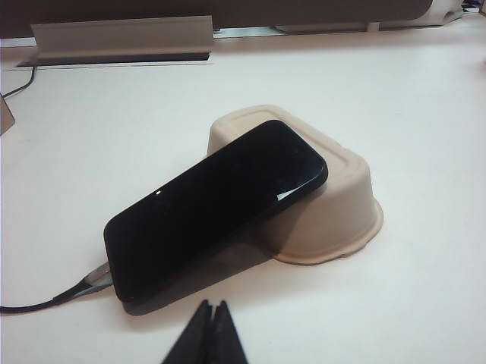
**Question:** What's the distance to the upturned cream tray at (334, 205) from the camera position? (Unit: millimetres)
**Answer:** 240 millimetres.

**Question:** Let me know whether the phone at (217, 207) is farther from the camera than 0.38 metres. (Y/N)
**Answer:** N

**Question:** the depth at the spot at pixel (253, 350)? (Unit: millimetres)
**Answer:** It's roughly 205 millimetres from the lens.

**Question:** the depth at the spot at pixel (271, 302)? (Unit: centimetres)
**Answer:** Maybe 22.9 centimetres.

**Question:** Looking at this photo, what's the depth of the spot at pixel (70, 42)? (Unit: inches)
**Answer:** Close to 27.8 inches.

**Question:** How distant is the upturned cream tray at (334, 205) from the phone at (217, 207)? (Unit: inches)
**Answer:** Close to 3.2 inches.

